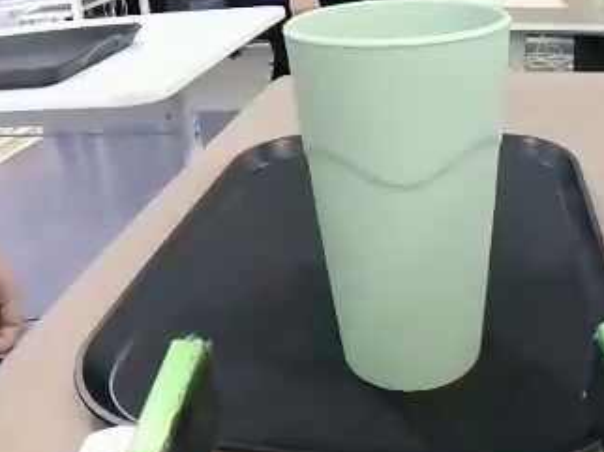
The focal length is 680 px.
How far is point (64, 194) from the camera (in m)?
2.657
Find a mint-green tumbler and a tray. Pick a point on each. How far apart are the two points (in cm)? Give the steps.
Mint-green tumbler: at (396, 75), depth ≈ 22.3 cm
Tray: at (239, 280), depth ≈ 38.6 cm
Gap in the image plane ≈ 13.5 cm
Depth gap = 38.6 - 22.3 = 16.3 cm
Straight-line distance = √(gap in the image plane² + depth gap²) = √(13.5² + 16.3²) = 21.2 cm
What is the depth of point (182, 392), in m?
0.116
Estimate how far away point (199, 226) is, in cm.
44.6
